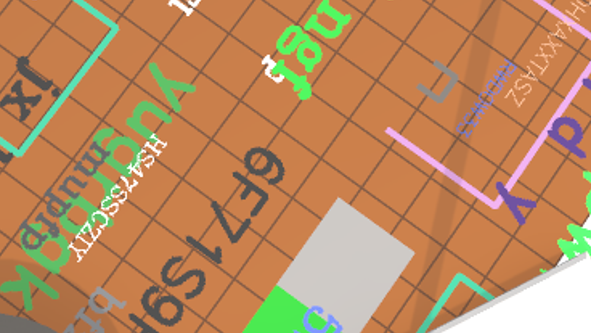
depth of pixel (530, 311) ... 53.9 cm
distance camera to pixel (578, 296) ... 54.2 cm
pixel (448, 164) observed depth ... 55.7 cm
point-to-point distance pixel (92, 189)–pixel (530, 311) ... 16.1 cm
